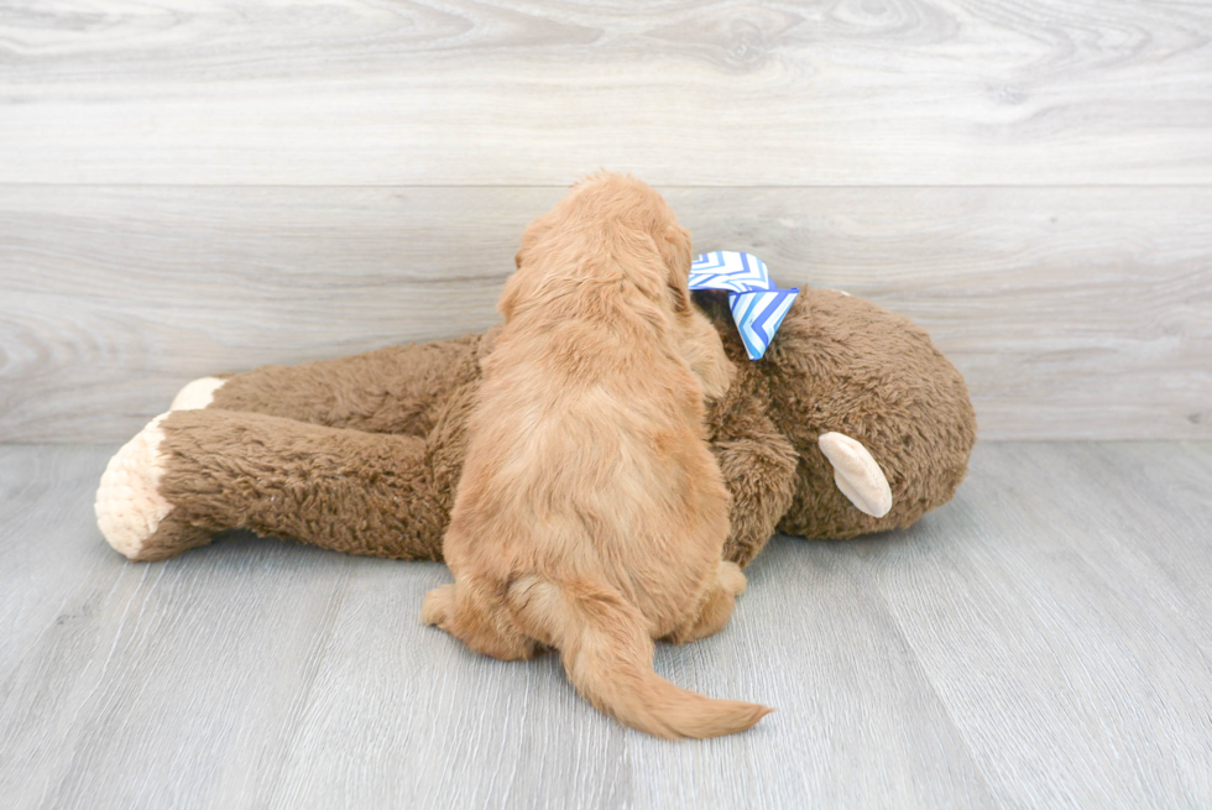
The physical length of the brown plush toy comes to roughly 52.7cm.
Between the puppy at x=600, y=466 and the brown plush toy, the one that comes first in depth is the puppy.
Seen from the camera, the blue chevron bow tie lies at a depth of 75.9cm.
